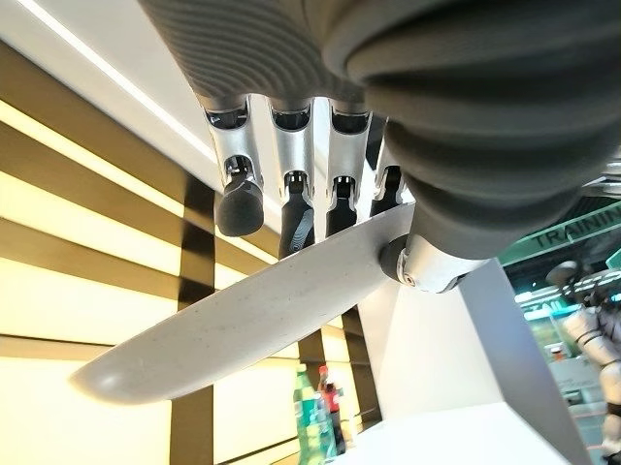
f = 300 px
Q1. Depth estimate for pixel 434,150, please. Measure in meters.
A1. 0.062 m

Q2. Of the two, pixel 229,137 and pixel 172,38, which one is farther back?
A2. pixel 229,137

Q3. Report the depth value at pixel 317,73. Measure in meters.
A3. 0.085 m

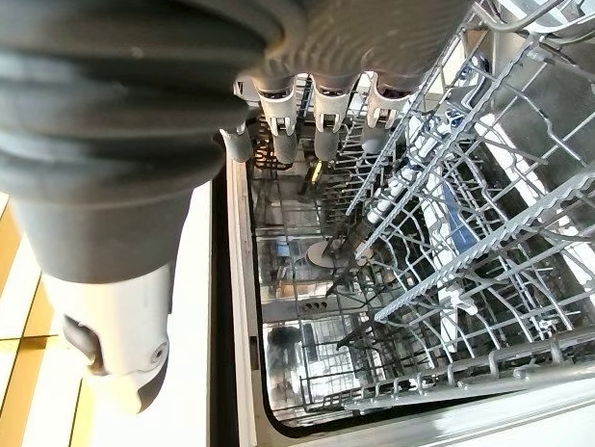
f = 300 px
Q4. Depth estimate for pixel 319,64, please. Measure in meters.
A4. 0.078 m

Q5. Of the two, pixel 102,270 and pixel 339,68, which one is farther back?
A5. pixel 339,68

Q6. Report the depth value at pixel 173,101. Measure in meters.
A6. 0.052 m

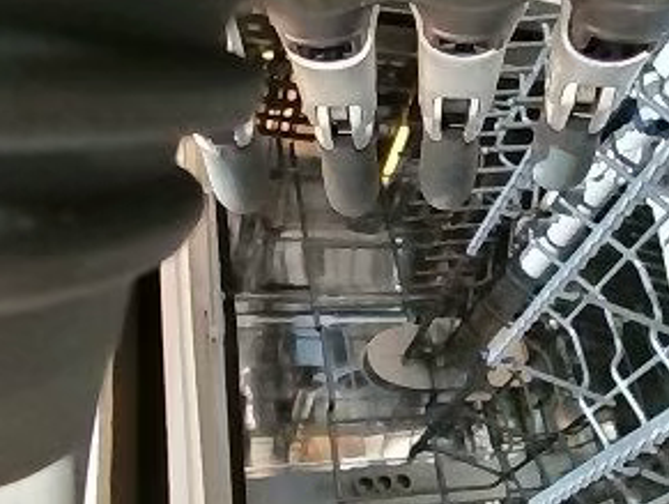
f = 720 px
Q7. Depth estimate for pixel 247,67, please. Measure in meters.
A7. 0.067 m

Q8. Of the two, pixel 631,164 and pixel 88,394, which one is farther back?
A8. pixel 631,164

Q9. Report the depth value at pixel 323,65. Measure in meters.
A9. 0.160 m

